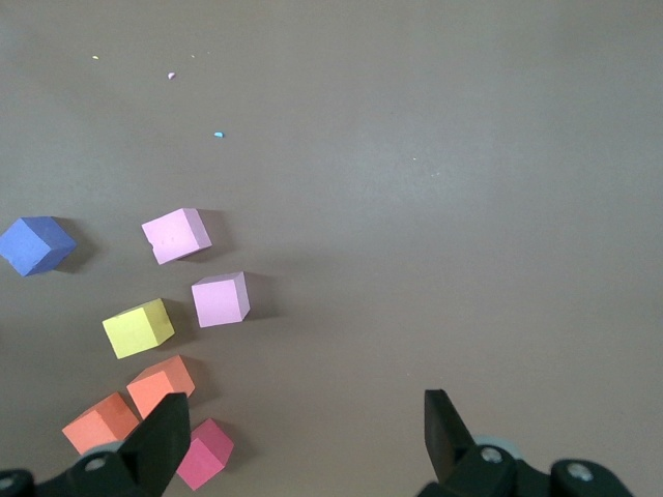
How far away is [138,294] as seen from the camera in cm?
61.2

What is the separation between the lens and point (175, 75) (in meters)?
0.576

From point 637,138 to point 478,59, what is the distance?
0.260m

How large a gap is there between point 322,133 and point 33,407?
0.626 meters

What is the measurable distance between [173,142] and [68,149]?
0.158 meters

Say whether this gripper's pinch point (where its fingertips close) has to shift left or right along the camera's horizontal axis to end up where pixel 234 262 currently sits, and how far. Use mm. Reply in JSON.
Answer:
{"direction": "left", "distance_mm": 139}

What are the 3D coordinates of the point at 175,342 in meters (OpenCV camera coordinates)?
(-0.246, 0.143, 0.619)

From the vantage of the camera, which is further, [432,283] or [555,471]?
[432,283]

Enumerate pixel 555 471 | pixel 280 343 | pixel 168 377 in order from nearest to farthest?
pixel 555 471
pixel 168 377
pixel 280 343

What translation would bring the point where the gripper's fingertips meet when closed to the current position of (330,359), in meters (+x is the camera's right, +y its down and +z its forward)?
(0.006, 0.109, 0.454)

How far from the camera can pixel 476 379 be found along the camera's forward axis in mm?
618

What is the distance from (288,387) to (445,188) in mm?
386

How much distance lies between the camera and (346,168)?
0.587 metres

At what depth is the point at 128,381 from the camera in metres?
0.626

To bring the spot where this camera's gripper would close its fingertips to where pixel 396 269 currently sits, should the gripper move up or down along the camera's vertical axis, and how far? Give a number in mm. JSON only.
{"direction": "up", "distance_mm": 30}

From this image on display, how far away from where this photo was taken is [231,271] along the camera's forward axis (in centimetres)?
60.7

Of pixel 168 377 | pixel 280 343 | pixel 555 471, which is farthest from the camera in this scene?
pixel 280 343

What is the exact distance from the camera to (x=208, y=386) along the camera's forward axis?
0.626 metres

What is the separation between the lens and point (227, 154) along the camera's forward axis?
1.927 feet

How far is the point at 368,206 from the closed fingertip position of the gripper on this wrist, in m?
0.451

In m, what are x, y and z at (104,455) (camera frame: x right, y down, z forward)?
(-0.062, 0.055, 0.107)

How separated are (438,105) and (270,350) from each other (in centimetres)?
44.3

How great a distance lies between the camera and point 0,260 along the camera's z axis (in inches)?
23.91

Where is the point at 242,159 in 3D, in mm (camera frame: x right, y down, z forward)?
(-134, -132, 588)

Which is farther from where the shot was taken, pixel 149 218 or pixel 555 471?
pixel 149 218

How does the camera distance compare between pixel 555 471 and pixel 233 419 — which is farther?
pixel 233 419

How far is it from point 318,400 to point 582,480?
56.8 centimetres
